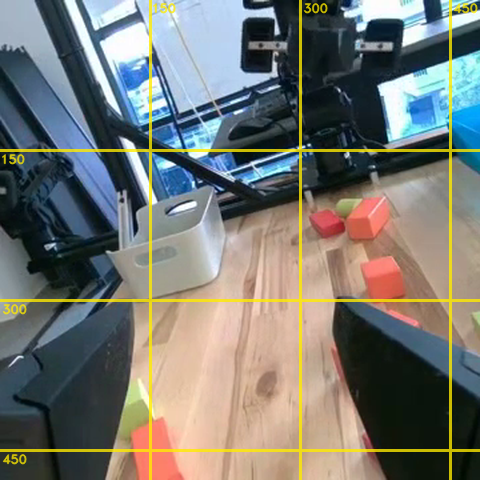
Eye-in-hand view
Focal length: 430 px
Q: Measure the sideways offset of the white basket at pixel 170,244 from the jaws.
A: I'd say 4.7 centimeters to the left.
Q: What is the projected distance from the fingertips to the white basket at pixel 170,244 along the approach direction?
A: 41.2 centimeters more.
